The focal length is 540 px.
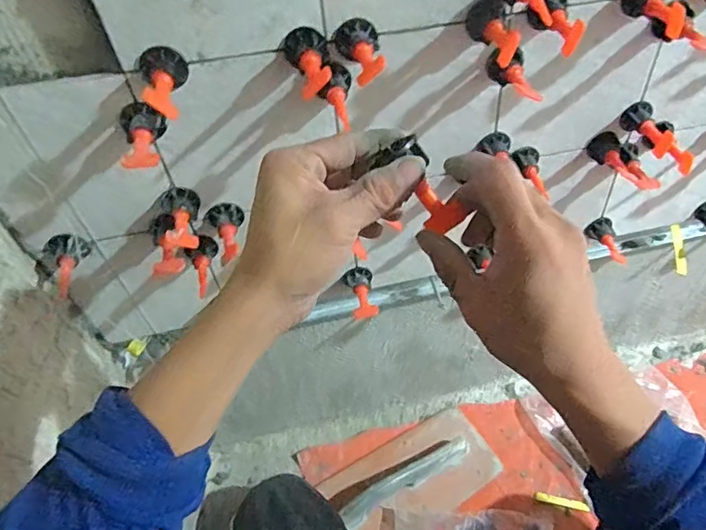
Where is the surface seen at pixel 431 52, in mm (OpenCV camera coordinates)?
(66, -172, 437)

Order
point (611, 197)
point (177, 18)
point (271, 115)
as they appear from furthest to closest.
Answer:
point (611, 197) > point (271, 115) > point (177, 18)

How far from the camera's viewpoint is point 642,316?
85.2cm

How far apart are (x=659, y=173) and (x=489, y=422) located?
500 millimetres

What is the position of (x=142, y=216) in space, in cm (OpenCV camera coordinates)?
(-18.9, -4.3, 50.5)

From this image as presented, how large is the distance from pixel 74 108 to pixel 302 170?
22.4 cm

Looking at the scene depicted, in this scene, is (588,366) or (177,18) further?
(177,18)

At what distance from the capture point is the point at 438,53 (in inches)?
17.23

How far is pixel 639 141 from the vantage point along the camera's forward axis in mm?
546

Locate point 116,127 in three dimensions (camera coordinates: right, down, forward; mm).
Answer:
(-181, -105, 433)

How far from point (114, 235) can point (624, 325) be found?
76.8 cm

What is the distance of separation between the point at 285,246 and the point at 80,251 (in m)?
0.310

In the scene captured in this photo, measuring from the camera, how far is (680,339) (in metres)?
0.937

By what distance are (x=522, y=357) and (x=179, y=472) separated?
19.7 centimetres

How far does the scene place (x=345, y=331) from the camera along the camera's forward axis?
2.413ft

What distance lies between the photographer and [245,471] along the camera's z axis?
89.6 cm

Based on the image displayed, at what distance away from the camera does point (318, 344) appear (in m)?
0.742

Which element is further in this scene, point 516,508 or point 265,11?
point 516,508

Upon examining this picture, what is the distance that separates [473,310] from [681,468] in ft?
0.430

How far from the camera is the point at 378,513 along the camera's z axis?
2.658 feet

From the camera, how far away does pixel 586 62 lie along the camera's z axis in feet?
1.552

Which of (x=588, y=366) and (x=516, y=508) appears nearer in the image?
(x=588, y=366)

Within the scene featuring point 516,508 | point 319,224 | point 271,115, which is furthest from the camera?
point 516,508
